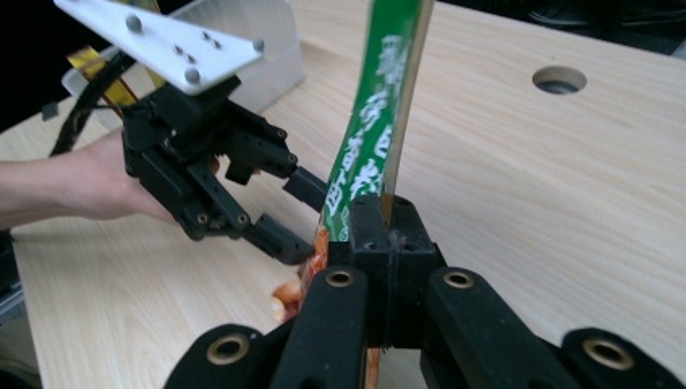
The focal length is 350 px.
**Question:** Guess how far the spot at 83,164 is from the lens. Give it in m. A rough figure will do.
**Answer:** 0.23 meters

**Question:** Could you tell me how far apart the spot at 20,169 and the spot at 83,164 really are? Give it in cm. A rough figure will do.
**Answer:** 5 centimeters

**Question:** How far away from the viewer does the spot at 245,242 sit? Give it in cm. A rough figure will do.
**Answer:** 31 centimeters

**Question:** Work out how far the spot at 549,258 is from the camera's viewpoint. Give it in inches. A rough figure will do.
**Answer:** 10 inches

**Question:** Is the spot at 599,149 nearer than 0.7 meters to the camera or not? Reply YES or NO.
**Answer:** YES

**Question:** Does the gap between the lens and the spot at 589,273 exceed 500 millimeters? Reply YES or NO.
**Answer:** NO

